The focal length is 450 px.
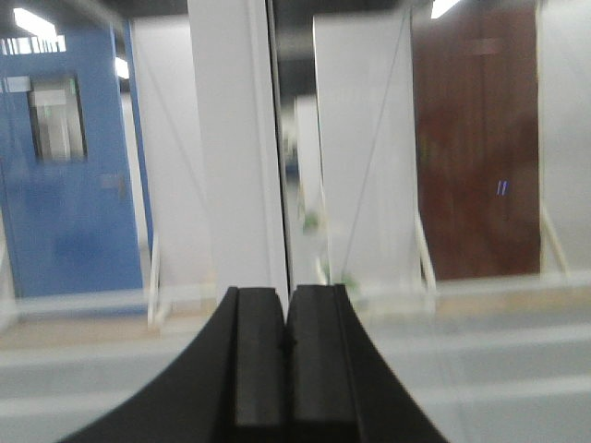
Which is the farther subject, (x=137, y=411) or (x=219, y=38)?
(x=219, y=38)

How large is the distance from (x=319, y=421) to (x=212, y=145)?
0.383 m

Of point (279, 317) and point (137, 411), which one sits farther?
point (279, 317)

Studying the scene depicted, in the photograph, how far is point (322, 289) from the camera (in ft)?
0.352

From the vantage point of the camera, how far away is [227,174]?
440mm

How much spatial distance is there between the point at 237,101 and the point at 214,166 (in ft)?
0.218

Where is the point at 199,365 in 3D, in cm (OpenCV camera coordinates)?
(-1.6, 3.0, 8.3)

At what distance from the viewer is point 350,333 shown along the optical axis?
0.092 m

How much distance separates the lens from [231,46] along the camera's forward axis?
431 mm

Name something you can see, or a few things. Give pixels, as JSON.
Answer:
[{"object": "brown door", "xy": [476, 138]}, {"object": "blue door", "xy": [66, 184]}]

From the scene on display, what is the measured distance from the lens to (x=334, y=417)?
0.072 m

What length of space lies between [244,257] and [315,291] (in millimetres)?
352

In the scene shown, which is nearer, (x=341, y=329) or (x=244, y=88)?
(x=341, y=329)

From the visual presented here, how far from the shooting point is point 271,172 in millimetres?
447

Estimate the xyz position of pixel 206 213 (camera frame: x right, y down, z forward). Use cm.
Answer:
(-8.0, 1.2, 45.8)

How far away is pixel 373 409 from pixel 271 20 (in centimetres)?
42.3

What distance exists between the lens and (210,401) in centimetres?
7.2

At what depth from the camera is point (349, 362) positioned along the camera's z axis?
8.4 centimetres
